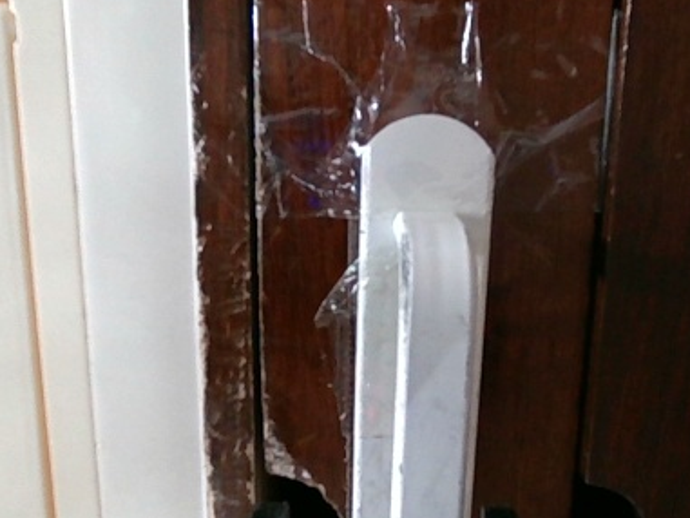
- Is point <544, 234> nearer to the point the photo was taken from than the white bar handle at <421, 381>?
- nope
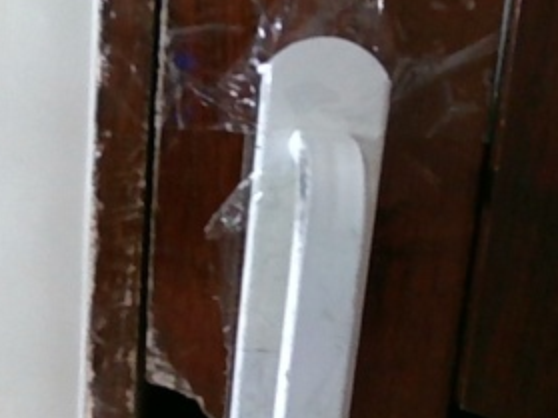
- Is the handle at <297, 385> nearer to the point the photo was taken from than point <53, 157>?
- yep
